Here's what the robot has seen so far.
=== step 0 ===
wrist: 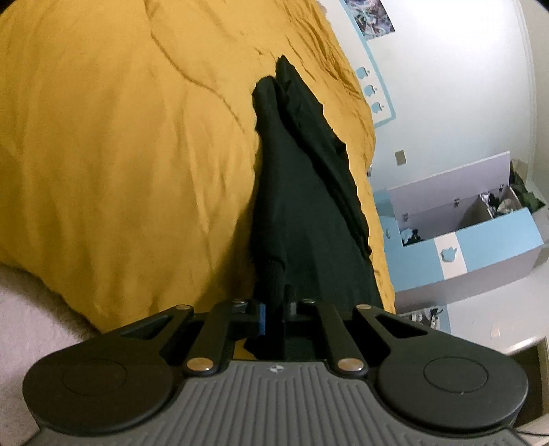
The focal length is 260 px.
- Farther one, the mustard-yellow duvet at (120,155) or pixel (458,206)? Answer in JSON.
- {"answer": "pixel (458,206)"}
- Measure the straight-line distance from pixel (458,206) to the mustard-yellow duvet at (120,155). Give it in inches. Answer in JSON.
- {"answer_in": 109.1}
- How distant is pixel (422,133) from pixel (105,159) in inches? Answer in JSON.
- {"answer_in": 103.9}
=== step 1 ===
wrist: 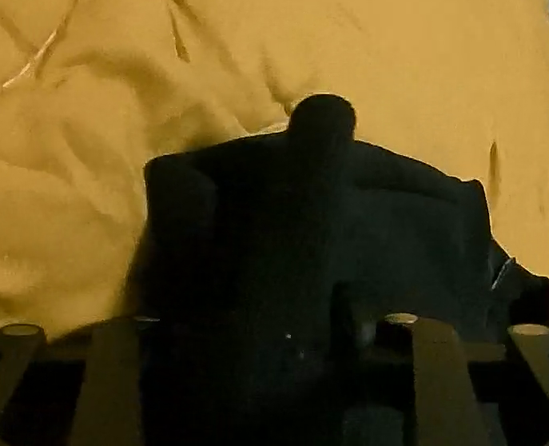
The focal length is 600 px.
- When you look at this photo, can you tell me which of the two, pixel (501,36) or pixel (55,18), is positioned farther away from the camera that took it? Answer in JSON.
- {"answer": "pixel (501,36)"}
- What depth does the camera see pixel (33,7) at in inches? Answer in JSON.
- {"answer_in": 4.3}
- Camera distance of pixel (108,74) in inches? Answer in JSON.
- {"answer_in": 5.0}
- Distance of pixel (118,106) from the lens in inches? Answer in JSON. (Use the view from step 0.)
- {"answer_in": 4.0}
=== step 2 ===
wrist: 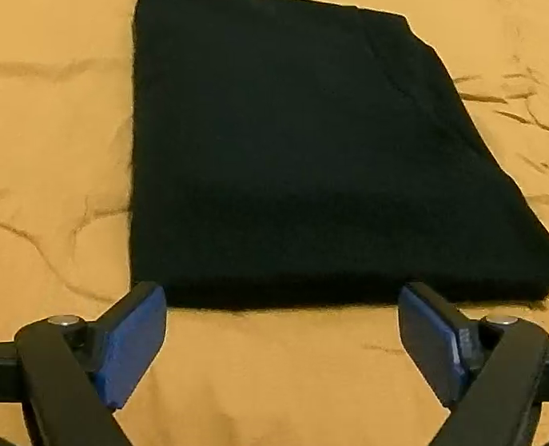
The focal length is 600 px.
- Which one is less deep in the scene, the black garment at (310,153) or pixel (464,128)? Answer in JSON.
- {"answer": "black garment at (310,153)"}
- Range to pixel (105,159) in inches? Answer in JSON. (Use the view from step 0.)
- {"answer_in": 3.8}
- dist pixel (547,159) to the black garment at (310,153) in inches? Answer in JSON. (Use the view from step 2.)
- {"answer_in": 11.3}
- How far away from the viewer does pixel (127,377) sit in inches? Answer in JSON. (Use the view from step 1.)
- {"answer_in": 3.3}
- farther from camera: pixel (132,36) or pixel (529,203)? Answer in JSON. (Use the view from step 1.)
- {"answer": "pixel (529,203)"}
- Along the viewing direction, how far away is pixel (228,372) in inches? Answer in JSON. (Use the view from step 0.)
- {"answer_in": 2.4}
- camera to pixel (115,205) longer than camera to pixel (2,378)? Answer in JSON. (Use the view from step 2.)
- {"answer": true}
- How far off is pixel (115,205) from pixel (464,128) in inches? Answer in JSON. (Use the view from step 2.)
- {"answer_in": 11.9}
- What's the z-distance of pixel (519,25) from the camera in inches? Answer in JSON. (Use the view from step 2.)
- {"answer_in": 29.6}
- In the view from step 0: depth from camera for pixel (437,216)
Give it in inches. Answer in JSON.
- {"answer_in": 89.6}
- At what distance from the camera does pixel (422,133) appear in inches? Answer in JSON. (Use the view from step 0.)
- {"answer_in": 81.8}
